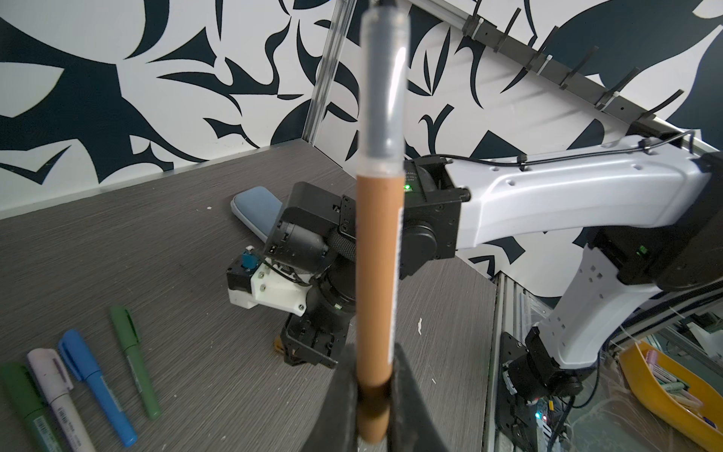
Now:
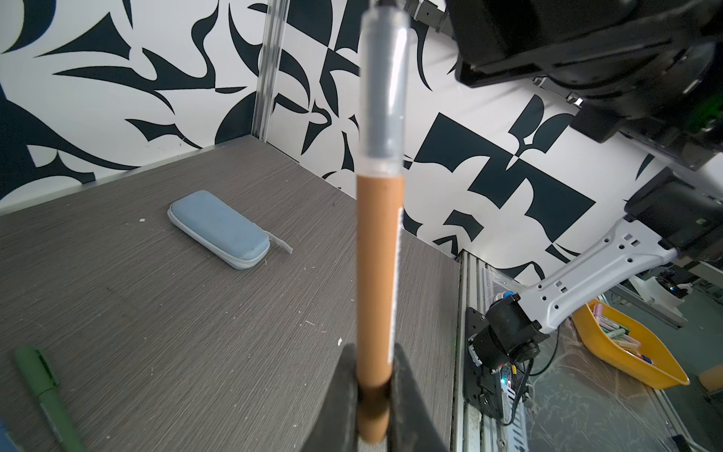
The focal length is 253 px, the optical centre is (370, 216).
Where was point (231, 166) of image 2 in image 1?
[283, 166]
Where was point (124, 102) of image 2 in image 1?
[204, 103]
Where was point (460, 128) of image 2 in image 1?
[508, 147]
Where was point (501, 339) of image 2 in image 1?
[540, 370]
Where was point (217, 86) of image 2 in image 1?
[279, 93]
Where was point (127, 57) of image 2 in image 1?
[212, 64]
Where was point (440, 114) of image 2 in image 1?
[488, 132]
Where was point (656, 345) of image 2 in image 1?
[719, 408]
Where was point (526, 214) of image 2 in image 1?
[575, 242]
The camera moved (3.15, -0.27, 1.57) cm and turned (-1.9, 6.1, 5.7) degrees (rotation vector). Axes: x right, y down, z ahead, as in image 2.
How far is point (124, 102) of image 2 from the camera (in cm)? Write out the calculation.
Match in image 1: (204, 103)
Lens distortion: small, but non-square pixels can throw off triangulation
Depth by eye ≈ 45.5 cm
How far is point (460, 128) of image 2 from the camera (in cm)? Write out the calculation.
Match in image 1: (508, 147)
Lens distortion: small
With the camera's turn undone = (508, 147) rotated by (1.9, -6.1, -5.7) degrees = (469, 130)
Disparity in x = 469 - 460 = 9 px, too small to triangulate
Depth by eye ≈ 62.8 cm
